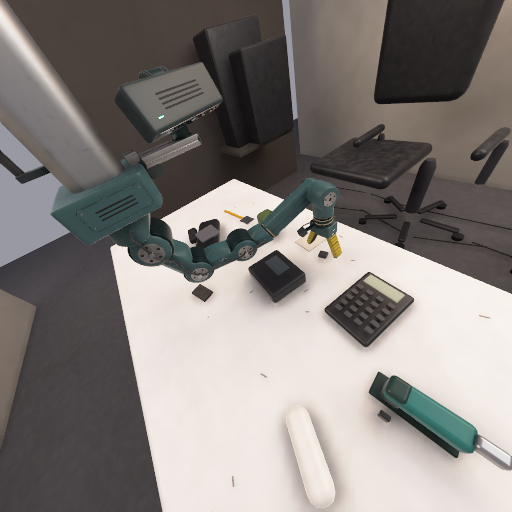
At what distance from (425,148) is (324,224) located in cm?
128.0

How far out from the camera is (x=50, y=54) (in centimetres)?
126.7

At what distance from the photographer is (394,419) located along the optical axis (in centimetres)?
42.5

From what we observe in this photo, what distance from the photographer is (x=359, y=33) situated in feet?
6.356

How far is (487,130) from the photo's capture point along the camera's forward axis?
1652 mm

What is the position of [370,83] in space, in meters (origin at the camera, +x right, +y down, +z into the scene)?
(1.235, -1.861, 2.094)

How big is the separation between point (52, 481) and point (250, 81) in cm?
292.9

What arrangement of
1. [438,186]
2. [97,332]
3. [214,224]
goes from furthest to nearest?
[438,186] → [97,332] → [214,224]

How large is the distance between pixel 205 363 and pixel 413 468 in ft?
1.707

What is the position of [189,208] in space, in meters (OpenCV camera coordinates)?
(-0.466, -0.333, 1.359)

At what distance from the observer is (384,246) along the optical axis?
0.745m

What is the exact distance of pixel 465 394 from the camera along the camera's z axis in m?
0.425

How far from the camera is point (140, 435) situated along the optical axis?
1.141m

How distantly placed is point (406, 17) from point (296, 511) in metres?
2.262

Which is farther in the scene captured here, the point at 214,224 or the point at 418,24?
the point at 418,24

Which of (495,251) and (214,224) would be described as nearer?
(214,224)

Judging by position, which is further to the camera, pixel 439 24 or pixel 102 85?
pixel 102 85

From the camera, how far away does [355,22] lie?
75.38 inches

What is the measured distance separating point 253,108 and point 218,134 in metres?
0.569

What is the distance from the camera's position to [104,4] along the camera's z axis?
1297mm

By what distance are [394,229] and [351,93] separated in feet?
5.789

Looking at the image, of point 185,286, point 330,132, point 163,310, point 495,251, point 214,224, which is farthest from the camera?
point 330,132

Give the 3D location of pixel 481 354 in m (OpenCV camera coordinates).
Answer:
(0.539, 0.236, 0.464)
